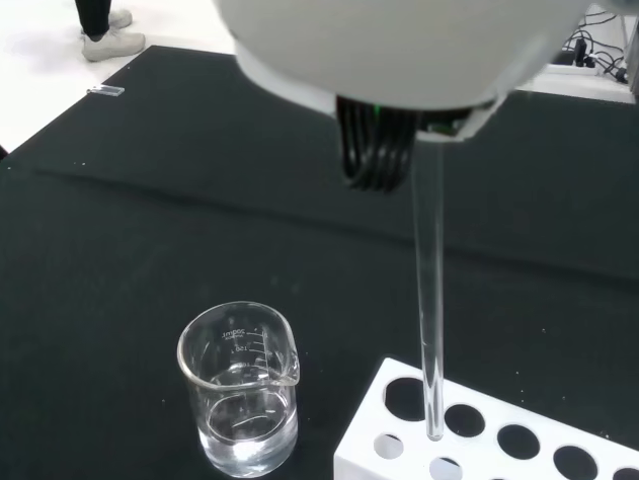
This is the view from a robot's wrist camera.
The camera is separated from the white test tube rack near (480, 443) by 32 cm.
Checking point (149, 190) against point (365, 324), the farther from the camera turns out to be point (149, 190).
Seen from the camera, of point (406, 405) and point (321, 196) the further one is point (321, 196).
Point (405, 237) appears at a camera distance of 59 cm.
From the lens, point (280, 224) is about 60 cm away.
Measured from the camera, point (218, 269) is 56 cm away.
As the crow flies, point (405, 237) to the white test tube rack near (480, 443) is 28 cm.
The estimated distance from point (406, 405) to point (365, 324) is 16 cm.
